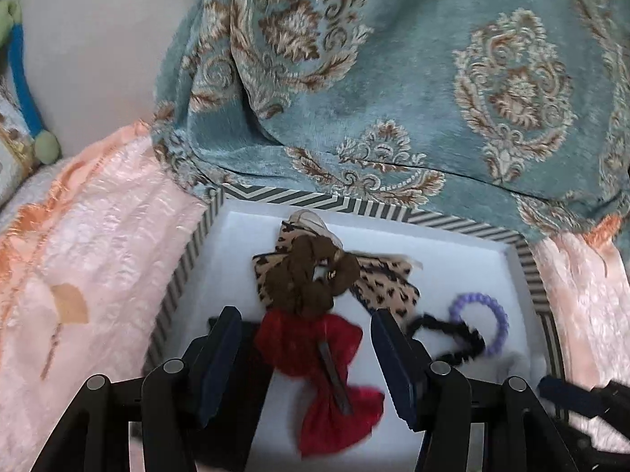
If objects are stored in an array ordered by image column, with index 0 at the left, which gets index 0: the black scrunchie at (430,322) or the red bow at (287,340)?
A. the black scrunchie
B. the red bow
B
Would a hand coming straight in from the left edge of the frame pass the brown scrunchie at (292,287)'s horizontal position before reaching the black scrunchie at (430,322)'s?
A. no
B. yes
B
